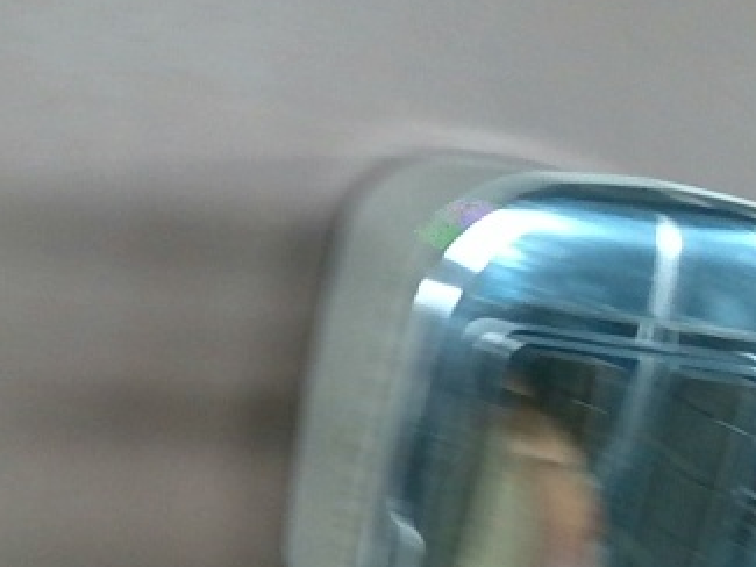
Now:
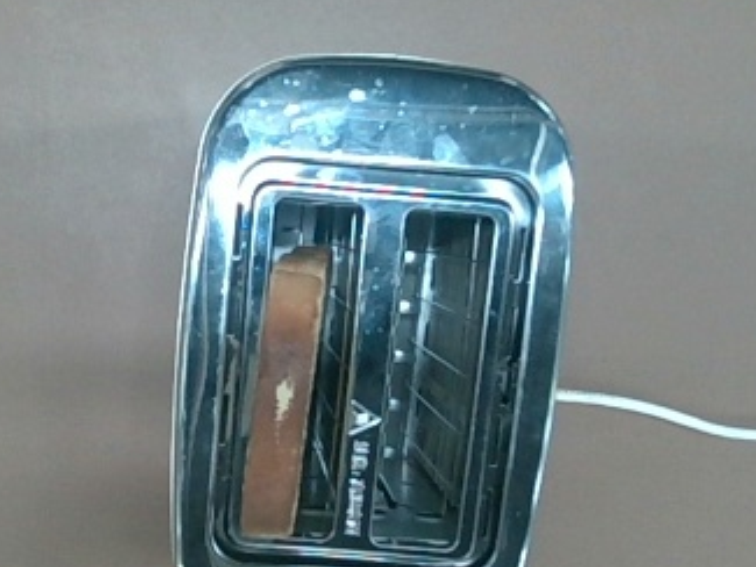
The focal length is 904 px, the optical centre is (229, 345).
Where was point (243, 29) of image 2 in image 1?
[389, 60]
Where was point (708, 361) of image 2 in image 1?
out of view
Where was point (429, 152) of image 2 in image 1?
[700, 310]
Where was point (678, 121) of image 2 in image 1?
out of view
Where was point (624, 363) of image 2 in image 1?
out of view
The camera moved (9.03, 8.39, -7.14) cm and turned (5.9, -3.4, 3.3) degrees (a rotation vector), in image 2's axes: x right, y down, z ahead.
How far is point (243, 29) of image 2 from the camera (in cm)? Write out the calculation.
Match in image 1: (389, 60)
Lens distortion: small
With the camera's turn undone = (389, 60) rotated by (-5.9, 3.4, -3.3) degrees = (426, 147)
Shift in x = 426 - 243 = 183 px
Pixels from centre = 426 - 229 = 197 px
Depth = (focal length * move right - pixels from centre * move ahead) / shift = (904 * 9.03 - 197 * (-7.14)) / 183 = (8163.12 - (-1406.58)) / 183 = 9569.7 / 183 = 52.3 cm
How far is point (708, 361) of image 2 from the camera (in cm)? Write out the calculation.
Match in image 1: out of view, so can't triangulate
Depth by eye: about 54.7 cm
